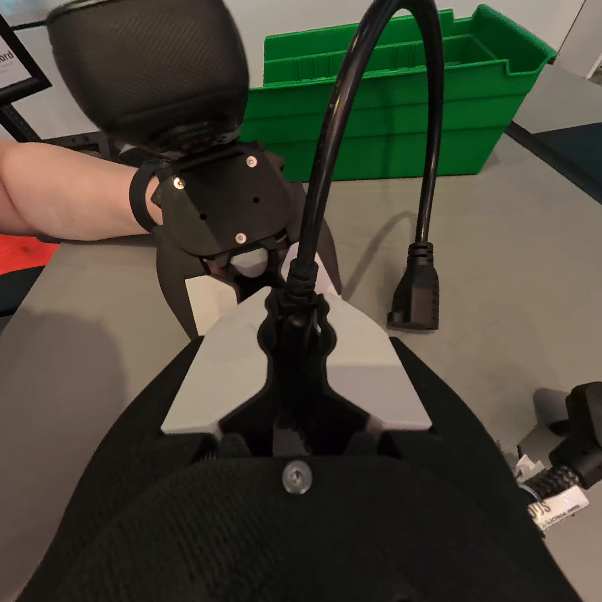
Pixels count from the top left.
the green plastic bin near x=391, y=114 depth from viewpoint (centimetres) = 24.3
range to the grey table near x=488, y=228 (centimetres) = 24.0
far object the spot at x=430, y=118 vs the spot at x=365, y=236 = spot at x=365, y=236
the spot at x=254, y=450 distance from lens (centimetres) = 15.7
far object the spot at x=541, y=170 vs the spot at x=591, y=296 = spot at x=541, y=170
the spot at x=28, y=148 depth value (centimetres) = 25.3
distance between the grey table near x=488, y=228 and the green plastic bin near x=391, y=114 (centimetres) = 14.4
